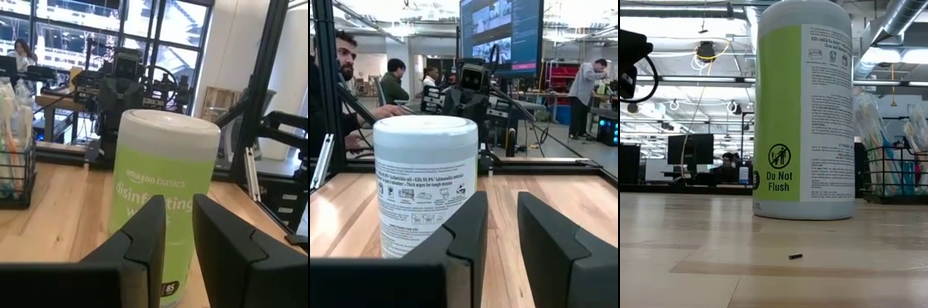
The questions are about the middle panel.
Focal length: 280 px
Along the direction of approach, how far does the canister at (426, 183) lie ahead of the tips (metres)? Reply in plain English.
In the gripper's forward direction, the gap from the tips to the canister at (426, 183) measures 0.116m.
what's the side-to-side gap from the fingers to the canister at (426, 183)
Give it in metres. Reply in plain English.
The left/right displacement of the canister at (426, 183) relative to the tool tip is 0.052m to the left.
